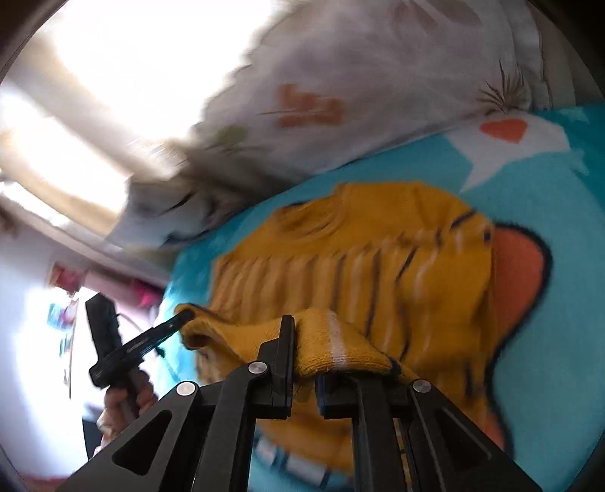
The camera sees pixel x=291, y=130 at a depth of 9.9 inches.
The sweater located at x=378, y=261 is at a depth of 7.7 inches.
Of pixel x=332, y=72 and pixel x=214, y=191, the one in front from the camera's view is pixel x=332, y=72.
Pixel x=181, y=275 lies at roughly 25.7 inches from the camera.
Pixel x=391, y=284 appears at a camera distance of 7.0 inches.
